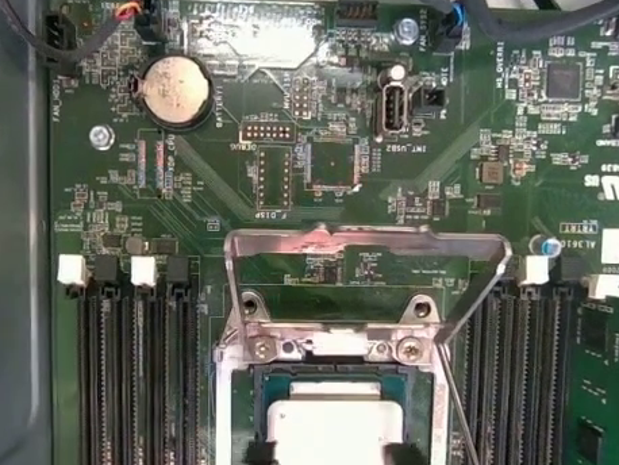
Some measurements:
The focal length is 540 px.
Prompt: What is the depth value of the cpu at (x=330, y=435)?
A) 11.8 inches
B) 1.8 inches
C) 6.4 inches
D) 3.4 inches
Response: C)

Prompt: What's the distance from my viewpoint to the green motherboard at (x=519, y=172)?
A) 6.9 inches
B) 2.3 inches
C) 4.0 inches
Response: A)

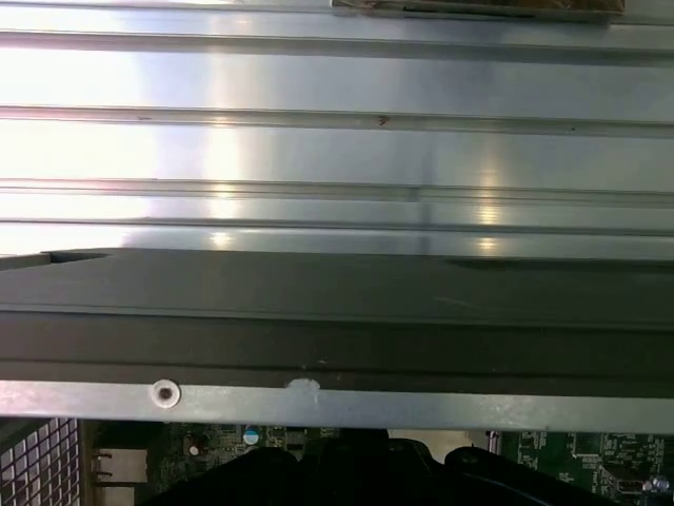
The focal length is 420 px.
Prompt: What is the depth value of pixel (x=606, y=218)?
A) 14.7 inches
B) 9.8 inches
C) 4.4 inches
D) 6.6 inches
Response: B)

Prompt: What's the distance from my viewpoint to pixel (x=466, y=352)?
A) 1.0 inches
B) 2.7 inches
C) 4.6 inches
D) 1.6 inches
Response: B)

